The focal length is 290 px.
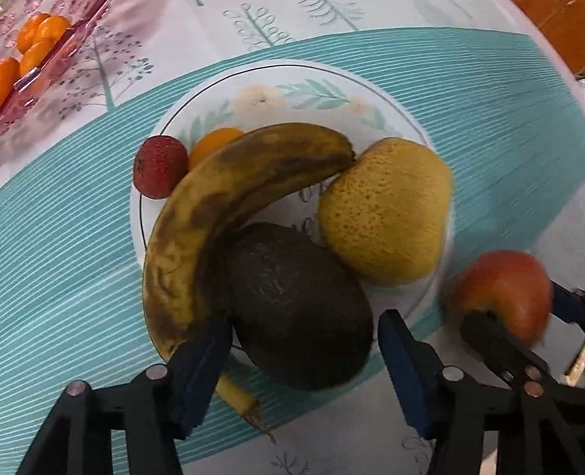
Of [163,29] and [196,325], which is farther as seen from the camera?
[163,29]

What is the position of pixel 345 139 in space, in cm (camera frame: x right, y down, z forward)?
(2.1, -4.0, 11.4)

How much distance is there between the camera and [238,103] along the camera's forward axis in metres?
0.176

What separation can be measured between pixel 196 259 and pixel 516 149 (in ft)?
0.902

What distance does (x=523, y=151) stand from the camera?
20.5 cm

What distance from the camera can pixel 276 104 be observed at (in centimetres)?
17.9

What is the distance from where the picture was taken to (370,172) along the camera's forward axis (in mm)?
108

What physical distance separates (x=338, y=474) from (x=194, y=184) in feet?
0.592

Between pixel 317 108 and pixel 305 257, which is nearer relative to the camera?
pixel 305 257

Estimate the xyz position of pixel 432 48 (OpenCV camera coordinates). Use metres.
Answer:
(0.132, -0.183, 0.216)

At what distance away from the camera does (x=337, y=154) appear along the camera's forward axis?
112 mm

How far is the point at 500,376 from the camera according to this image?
0.102 m

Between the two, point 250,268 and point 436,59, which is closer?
point 250,268

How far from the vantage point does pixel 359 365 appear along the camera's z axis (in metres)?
0.109

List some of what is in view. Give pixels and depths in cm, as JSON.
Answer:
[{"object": "dark avocado", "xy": [295, 304], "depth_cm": 10.6}, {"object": "white floral plate", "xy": [304, 85], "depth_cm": 18.5}, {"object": "yellow pear", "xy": [385, 209], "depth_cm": 10.4}, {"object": "strawberry", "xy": [160, 166], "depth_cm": 13.3}, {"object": "spotted banana", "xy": [228, 204], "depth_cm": 11.8}]

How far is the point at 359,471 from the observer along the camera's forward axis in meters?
0.136

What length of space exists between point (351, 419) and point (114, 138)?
0.754 ft

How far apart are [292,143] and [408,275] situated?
69mm
